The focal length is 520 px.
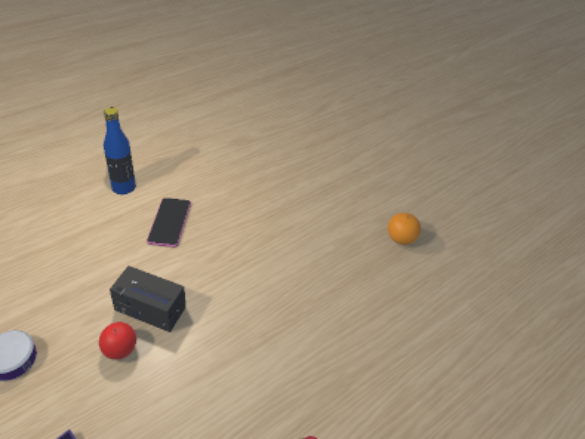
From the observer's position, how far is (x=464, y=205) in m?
1.37

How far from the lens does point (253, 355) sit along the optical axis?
1022 mm

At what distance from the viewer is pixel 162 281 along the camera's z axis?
1036 millimetres

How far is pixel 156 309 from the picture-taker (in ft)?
3.27

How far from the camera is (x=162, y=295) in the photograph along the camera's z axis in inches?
39.83

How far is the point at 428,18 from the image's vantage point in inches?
85.88

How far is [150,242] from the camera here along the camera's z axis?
1.18 m

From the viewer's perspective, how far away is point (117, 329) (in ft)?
3.16

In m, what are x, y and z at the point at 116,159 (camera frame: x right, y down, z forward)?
(-0.416, -0.142, 1.211)

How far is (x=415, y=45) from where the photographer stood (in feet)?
6.54

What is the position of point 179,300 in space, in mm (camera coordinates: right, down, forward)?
(-221, 156, 1034)
